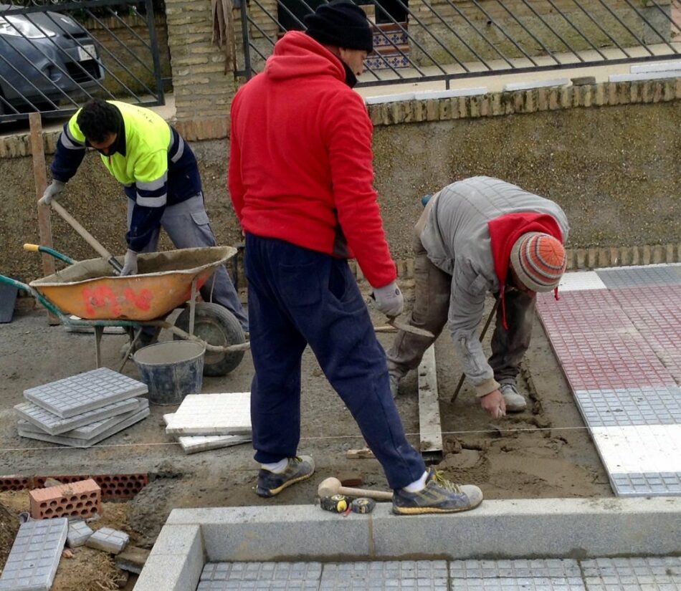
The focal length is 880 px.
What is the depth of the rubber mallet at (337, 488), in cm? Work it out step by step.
Opposite edges: (317, 488), (392, 493)
Real span ~ 31.7 cm
Span in pixels = sqrt((392 - 317)**2 + (493 - 488)**2) = 75 px
Depth = focal length * real span / span in pixels = 880 * 31.7 / 75 = 371.9 cm
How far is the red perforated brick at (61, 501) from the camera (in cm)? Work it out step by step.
Opposite edges: (29, 501), (101, 498)
Real span ~ 32.9 cm
Span in pixels = sqrt((101 - 29)**2 + (501 - 498)**2) = 72 px
Depth = focal length * real span / span in pixels = 880 * 32.9 / 72 = 402.1 cm
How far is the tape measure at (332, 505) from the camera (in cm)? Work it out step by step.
Opposite edges: (319, 502), (349, 504)
Real span ~ 12.5 cm
Span in pixels = sqrt((349 - 319)**2 + (504 - 502)**2) = 30 px
Depth = focal length * real span / span in pixels = 880 * 12.5 / 30 = 366.7 cm
